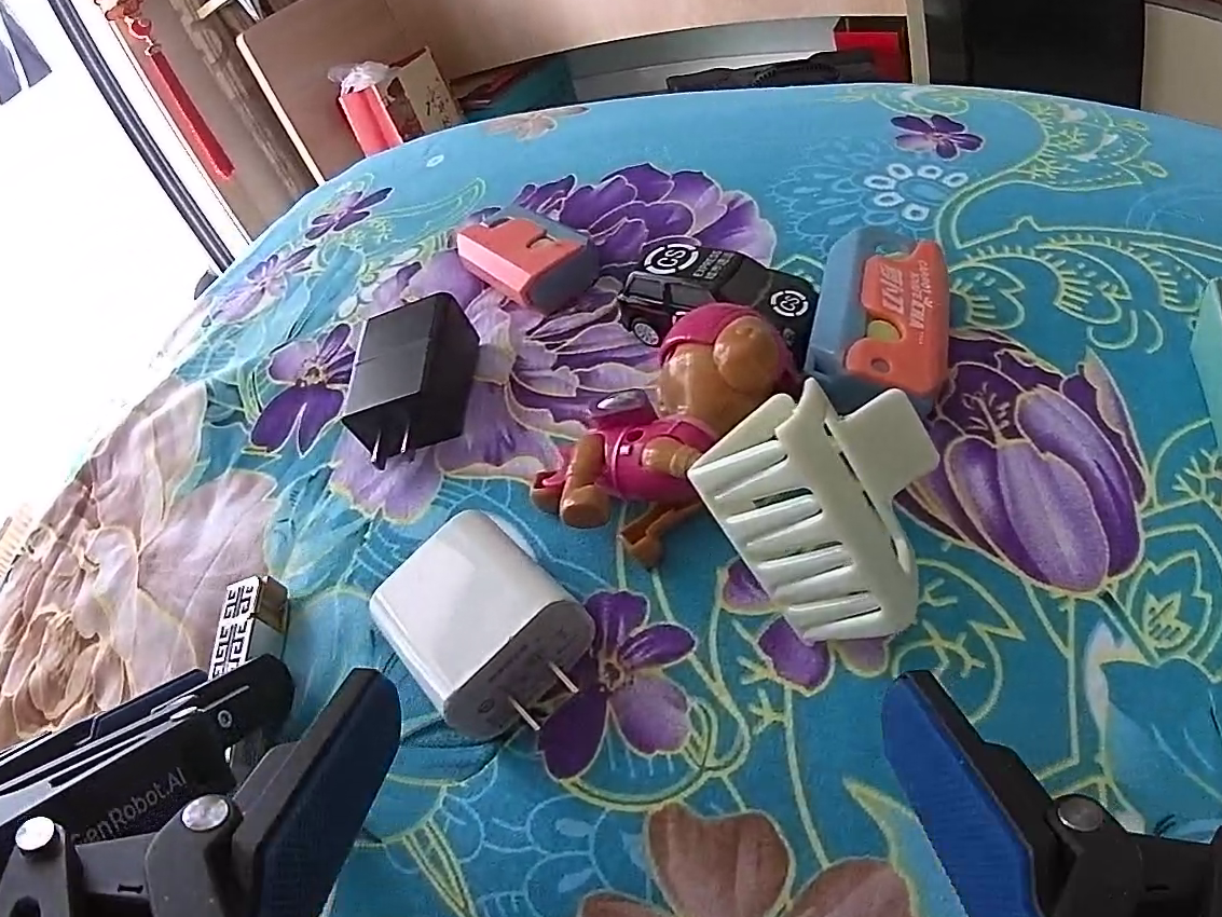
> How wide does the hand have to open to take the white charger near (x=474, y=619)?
4.8 cm.
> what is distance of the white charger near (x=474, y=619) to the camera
14.7 cm.
